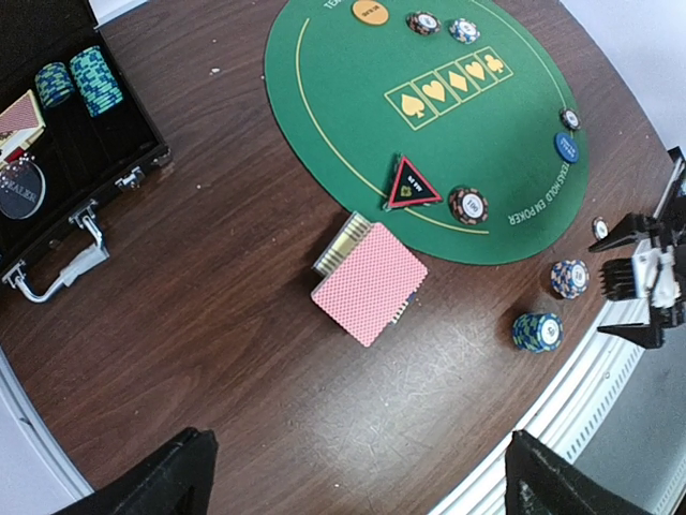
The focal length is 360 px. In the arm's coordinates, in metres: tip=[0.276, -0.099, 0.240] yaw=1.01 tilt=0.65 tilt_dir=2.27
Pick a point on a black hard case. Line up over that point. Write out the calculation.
Black hard case: at (64, 140)
Where the gripper would land: (297, 373)
Gap right in the image: about -0.258 m
Gap up in the image: about 0.212 m
Image right, in the arm's axes = (cos(yaw), sin(yaw)) = (cos(1.01), sin(1.01)) = (0.532, 0.847)
Image up, in the arm's axes = (-sin(yaw), cos(yaw)) = (-0.847, 0.532)
Move = gap right * image right + gap up * image up = -0.258 * (0.532, 0.847) + 0.212 * (-0.847, 0.532) = (-0.317, -0.106) m
New position = tip + move = (0.276, -0.099) + (-0.317, -0.106) = (-0.041, -0.205) m
Length of the move = sqrt((-0.317)^2 + (-0.106)^2) = 0.334 m
Already lined up (within 0.02 m)? 0.334 >= 0.02, so no
